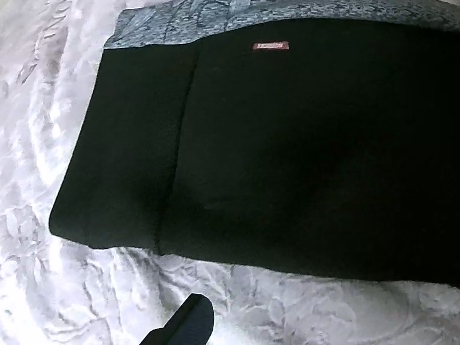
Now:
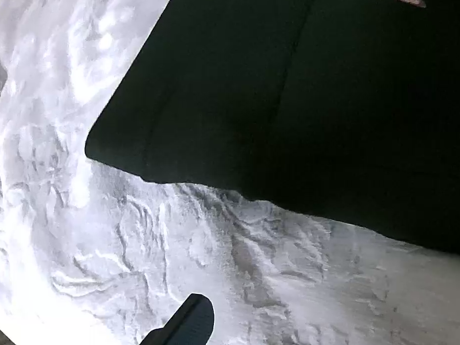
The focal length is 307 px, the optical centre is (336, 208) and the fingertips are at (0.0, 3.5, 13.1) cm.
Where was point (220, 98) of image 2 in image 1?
[131, 175]
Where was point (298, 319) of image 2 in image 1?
out of view
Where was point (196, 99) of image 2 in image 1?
[115, 178]
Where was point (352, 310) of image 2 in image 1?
[254, 336]
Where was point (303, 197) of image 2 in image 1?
[206, 246]
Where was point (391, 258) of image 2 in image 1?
[284, 288]
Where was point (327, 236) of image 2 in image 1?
[228, 275]
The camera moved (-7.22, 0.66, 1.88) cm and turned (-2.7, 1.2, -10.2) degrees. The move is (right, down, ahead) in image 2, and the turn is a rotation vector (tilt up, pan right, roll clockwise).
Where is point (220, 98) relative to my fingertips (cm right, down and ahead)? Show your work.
Same point in image 1: (131, 175)
Lens distortion: too large to triangulate
Depth by eye ≈ 16.3 cm
Right of the camera ≈ -6.8 cm
Down from the camera ≈ -6.4 cm
Offset = (right, down, depth) - fingertips = (-6.8, -6.4, 16.3) - (0.0, 3.5, 13.1) = (-6.8, -9.9, 3.2) cm
Between the fingers? no
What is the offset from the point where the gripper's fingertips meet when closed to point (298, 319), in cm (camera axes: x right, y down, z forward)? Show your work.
Same point in image 1: out of view, so can't triangulate
Depth by eye ≈ 14.8 cm
Right of the camera ≈ -1.9 cm
Down from the camera ≈ 5.6 cm
Offset = (right, down, depth) - fingertips = (-1.9, 5.6, 14.8) - (0.0, 3.5, 13.1) = (-1.9, 2.1, 1.7) cm
Between the fingers? no
